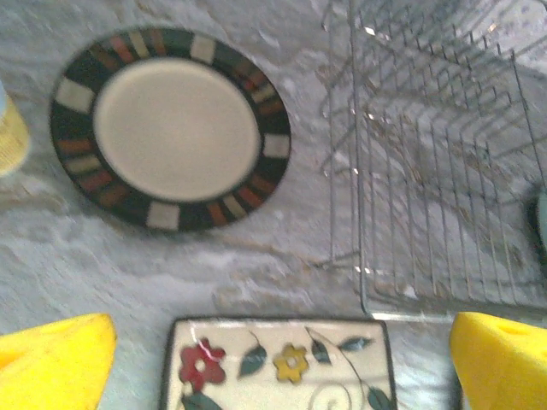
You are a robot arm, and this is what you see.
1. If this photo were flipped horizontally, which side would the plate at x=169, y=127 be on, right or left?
Right.
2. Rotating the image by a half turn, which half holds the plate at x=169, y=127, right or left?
Right.
